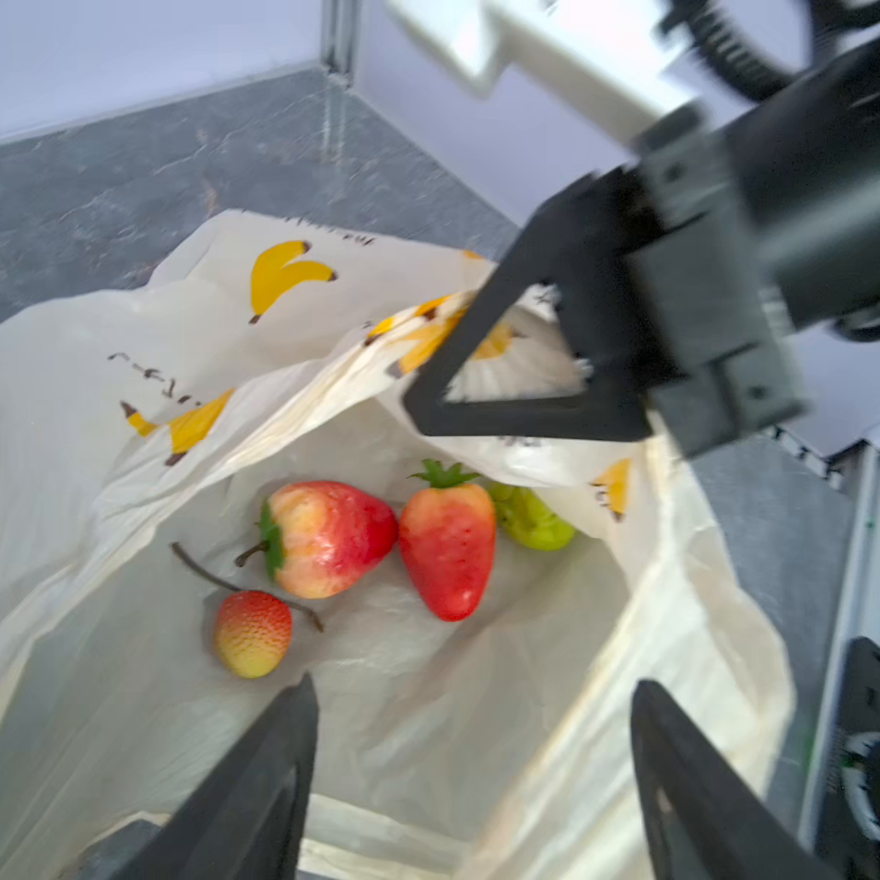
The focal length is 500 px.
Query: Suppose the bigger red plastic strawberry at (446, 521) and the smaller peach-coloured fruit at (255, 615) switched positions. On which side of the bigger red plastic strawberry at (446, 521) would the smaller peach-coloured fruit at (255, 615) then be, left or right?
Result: right
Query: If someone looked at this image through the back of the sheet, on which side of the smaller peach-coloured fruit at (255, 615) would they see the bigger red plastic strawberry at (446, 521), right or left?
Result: left
